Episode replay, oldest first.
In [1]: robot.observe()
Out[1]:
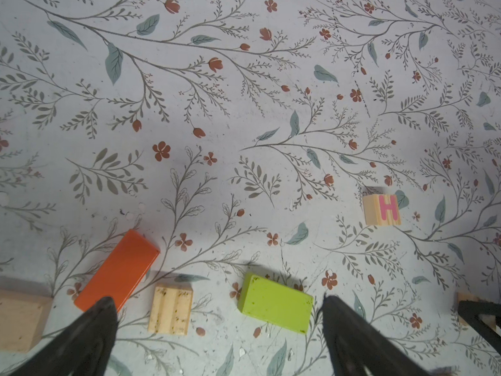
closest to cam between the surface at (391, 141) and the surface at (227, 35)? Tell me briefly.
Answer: The surface at (227, 35) sits closer.
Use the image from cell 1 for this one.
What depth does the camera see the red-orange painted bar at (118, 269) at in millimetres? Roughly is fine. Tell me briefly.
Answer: I'd say 155 millimeters.
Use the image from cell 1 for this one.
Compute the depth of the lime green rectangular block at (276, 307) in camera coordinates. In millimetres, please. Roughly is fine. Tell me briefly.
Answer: 190 millimeters from the camera.
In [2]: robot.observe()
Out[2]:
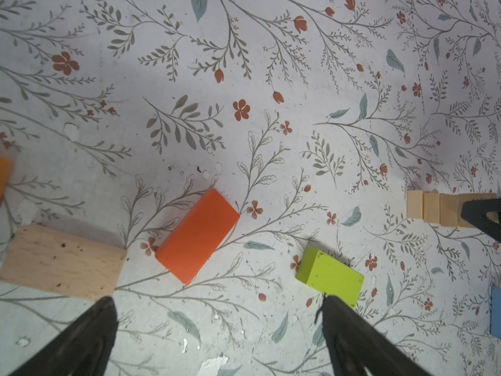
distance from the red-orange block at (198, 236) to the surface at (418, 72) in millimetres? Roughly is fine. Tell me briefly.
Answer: Straight line: 320 millimeters.
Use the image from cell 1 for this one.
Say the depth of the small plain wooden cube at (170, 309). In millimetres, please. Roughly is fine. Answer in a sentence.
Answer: The small plain wooden cube at (170, 309) sits about 163 millimeters away.
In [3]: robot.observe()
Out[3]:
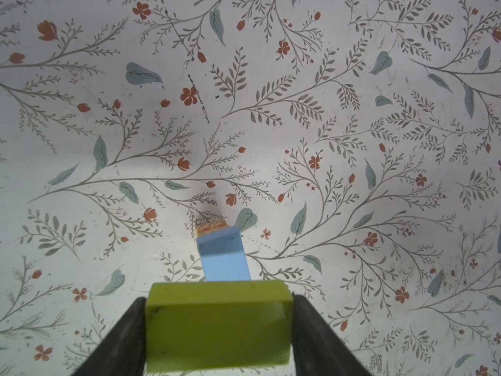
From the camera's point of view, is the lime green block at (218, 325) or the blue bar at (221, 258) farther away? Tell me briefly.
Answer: The blue bar is more distant.
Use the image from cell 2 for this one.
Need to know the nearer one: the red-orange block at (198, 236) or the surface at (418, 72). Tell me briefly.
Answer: It looks like the red-orange block at (198, 236) is nearer.
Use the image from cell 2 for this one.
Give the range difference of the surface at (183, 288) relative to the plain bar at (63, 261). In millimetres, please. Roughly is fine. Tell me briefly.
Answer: 45 millimeters, approximately.
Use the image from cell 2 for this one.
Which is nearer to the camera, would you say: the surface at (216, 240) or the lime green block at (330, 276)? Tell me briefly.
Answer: That's the surface at (216, 240).
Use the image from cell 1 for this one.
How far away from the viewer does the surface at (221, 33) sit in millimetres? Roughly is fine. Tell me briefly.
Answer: Approximately 235 millimeters.
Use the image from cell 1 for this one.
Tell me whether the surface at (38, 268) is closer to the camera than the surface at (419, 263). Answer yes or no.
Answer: yes
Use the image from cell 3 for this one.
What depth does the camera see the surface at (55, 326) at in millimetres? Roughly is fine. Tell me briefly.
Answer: 173 millimeters from the camera.
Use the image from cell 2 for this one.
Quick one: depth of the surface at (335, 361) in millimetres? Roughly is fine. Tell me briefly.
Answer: I'd estimate 93 millimeters.
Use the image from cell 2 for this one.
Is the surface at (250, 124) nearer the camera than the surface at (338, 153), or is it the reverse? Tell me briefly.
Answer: It looks like the surface at (250, 124) is nearer.
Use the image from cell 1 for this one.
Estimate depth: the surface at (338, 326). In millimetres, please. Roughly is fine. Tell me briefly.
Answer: About 90 millimeters.
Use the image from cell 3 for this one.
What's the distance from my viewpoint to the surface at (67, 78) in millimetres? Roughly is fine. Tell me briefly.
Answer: Roughly 169 millimeters from the viewpoint.
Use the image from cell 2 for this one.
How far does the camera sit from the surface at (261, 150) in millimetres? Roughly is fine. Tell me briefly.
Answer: Its depth is about 193 millimeters.
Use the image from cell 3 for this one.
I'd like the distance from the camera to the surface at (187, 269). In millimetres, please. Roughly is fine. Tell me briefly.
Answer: 206 millimeters, roughly.
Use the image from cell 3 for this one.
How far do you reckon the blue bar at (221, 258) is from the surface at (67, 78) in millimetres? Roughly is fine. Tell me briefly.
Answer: Around 192 millimeters.
